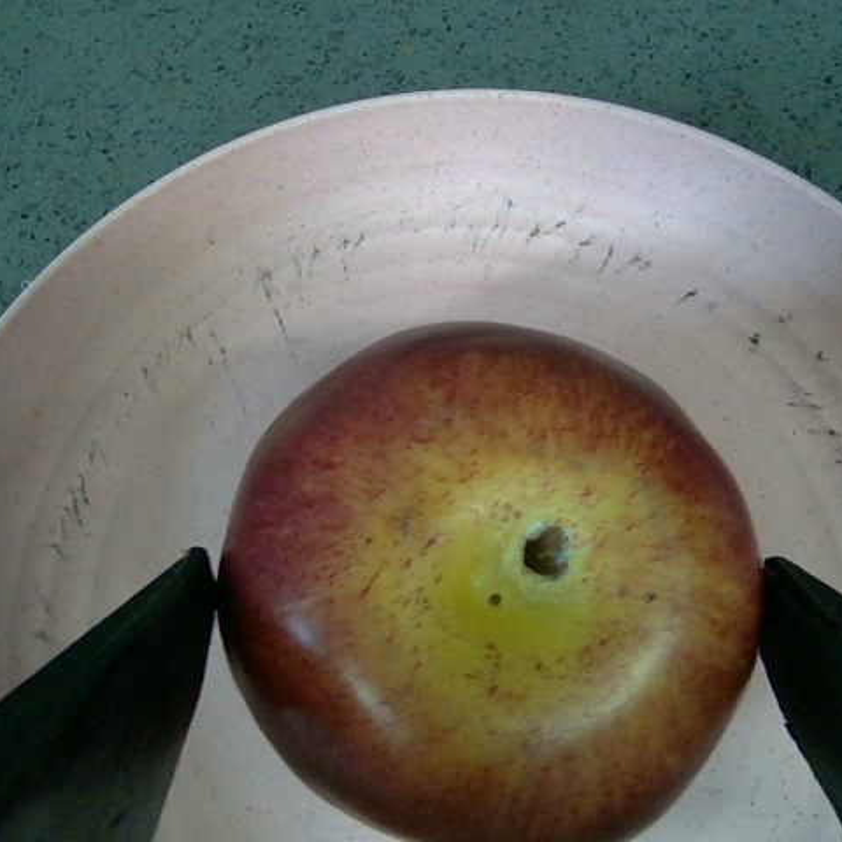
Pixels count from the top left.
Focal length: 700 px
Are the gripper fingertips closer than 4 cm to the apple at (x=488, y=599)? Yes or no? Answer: yes
